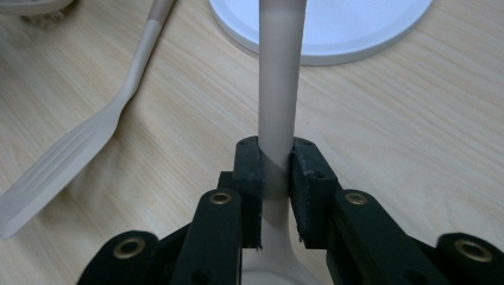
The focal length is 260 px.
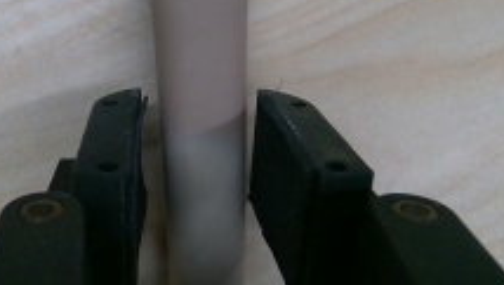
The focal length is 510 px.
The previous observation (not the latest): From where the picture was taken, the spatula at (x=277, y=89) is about 8 cm away.
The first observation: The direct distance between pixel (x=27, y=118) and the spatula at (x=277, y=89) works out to 25 cm.
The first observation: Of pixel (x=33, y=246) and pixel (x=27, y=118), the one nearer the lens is pixel (x=33, y=246).
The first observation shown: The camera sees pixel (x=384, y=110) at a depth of 19 cm.
